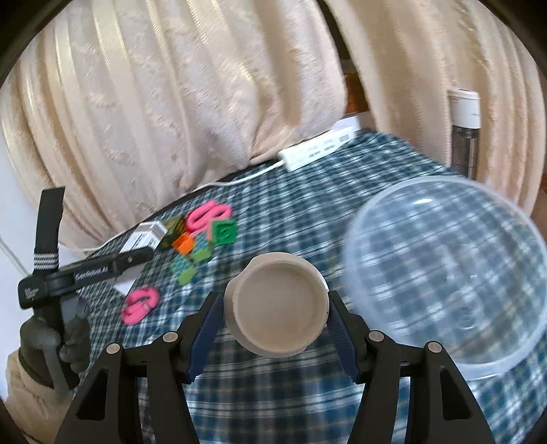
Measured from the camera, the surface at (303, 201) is 319mm away.
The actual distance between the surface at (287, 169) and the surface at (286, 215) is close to 161mm.
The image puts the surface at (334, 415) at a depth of 106mm.
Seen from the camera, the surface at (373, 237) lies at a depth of 215mm.
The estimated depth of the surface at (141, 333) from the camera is 230mm.
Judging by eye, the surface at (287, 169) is 425mm from the camera.
